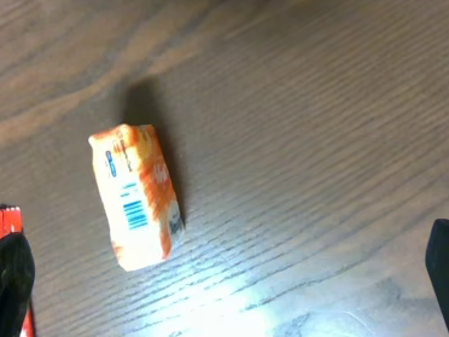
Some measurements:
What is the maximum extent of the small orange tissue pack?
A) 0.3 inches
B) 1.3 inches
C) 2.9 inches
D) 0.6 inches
C)
